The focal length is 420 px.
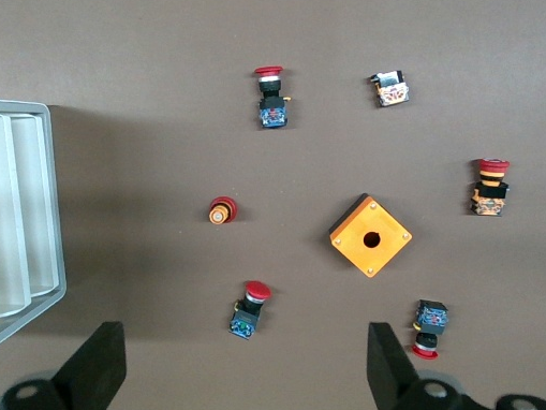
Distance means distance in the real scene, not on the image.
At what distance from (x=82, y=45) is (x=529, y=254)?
0.684m

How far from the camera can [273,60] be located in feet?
1.795

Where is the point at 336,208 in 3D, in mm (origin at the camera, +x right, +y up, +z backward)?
(89, -5, -582)

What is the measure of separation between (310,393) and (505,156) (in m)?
0.448

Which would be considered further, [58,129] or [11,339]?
[11,339]

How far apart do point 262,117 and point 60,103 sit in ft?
0.932

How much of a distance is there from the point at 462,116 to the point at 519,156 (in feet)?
0.317

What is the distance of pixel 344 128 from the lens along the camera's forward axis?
0.560 meters

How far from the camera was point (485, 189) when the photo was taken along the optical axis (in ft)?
1.780

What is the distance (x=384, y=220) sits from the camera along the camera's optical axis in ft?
1.704

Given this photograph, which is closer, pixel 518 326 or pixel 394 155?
pixel 394 155

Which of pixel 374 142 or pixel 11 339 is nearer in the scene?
pixel 374 142

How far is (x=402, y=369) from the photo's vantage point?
118 mm

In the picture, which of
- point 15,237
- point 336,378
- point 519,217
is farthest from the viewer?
point 336,378

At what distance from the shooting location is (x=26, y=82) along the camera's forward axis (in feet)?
1.876

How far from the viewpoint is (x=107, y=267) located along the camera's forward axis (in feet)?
2.031

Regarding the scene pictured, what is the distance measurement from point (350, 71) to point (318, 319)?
0.355 metres

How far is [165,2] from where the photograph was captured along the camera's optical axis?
21.29 inches

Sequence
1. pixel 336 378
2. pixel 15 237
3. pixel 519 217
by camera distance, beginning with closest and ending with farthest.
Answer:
pixel 15 237
pixel 519 217
pixel 336 378

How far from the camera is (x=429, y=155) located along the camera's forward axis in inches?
22.06

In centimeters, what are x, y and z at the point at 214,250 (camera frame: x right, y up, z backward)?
(-8.5, -6.6, -60.4)

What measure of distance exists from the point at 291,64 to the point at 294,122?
0.076 meters

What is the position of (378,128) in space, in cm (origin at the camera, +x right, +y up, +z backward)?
(14.2, 10.4, -55.7)
